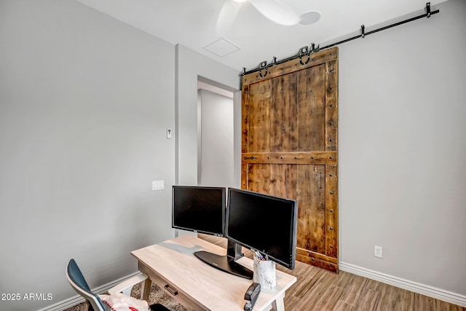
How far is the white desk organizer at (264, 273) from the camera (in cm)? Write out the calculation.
Edges: (264, 260), (264, 290)
True span: about 16.0 cm
Span in pixels = 290 - 260 = 30 px
Focal length: about 220 px
Depth = focal length * true span / span in pixels = 220 * 16.0 / 30 = 117.3 cm
